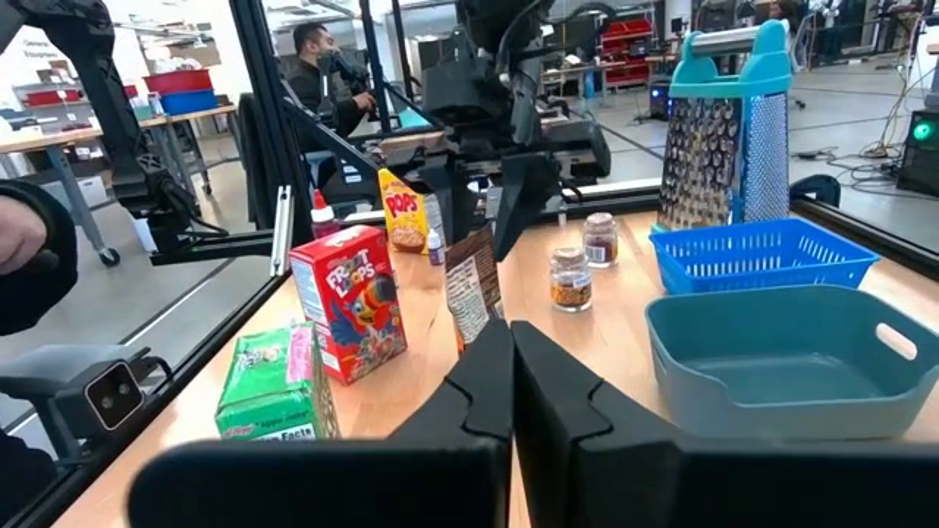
the brown packet depth along approach from the gripper tips: 236 millimetres
end effector lateral offset to the brown packet: Left: 6 millimetres
